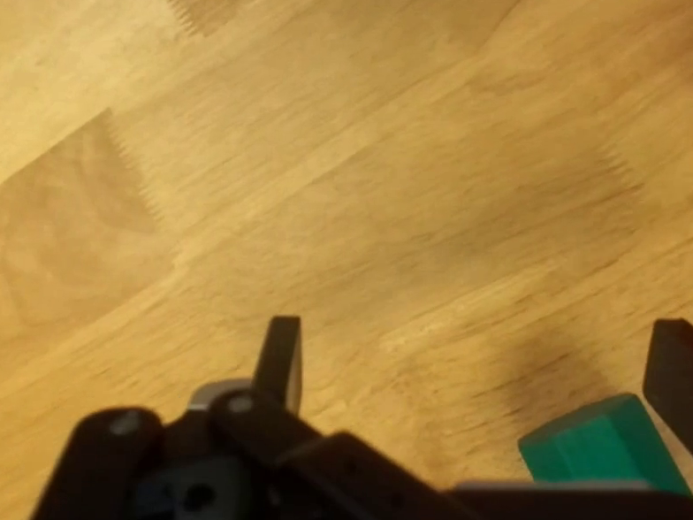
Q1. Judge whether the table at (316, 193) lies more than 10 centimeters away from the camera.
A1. yep

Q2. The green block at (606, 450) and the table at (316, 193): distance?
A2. 13.3 centimeters

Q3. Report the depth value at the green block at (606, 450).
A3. 17.3 centimeters

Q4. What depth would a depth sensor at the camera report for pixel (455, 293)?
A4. 22.7 centimeters

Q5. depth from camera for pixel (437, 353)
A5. 22.5 centimeters

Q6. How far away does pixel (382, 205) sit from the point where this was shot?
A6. 23.8 centimeters

